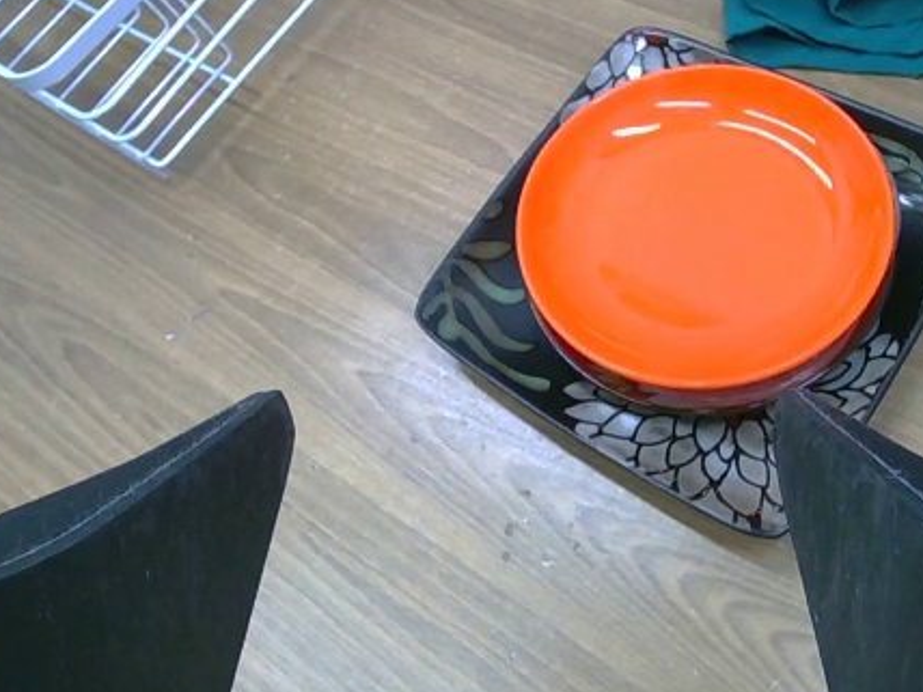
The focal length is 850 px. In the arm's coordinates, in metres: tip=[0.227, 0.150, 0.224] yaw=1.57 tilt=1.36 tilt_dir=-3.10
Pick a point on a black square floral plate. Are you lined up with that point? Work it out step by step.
Black square floral plate: at (712, 458)
Spot straight below the gripper: (656, 593)
Error right in the image ≈ 0.027 m
Error up in the image ≈ 0.047 m
Image right, in the arm's axes = (cos(yaw), sin(yaw)) = (cos(1.57), sin(1.57)) = (0.001, 1.000)
Image up, in the arm's axes = (-sin(yaw), cos(yaw)) = (-1.000, 0.001)
Move = error right · image right + error up · image up = 0.027 · (0.001, 1.000) + 0.047 · (-1.000, 0.001) = (-0.047, 0.027) m
Goal = tip + move = (0.227, 0.150) + (-0.047, 0.027) = (0.180, 0.177) m
Length of the move = √((-0.047)² + 0.027²) = 0.054 m
Lined up (within 0.02 m)? 0.054 ≥ 0.02, so no
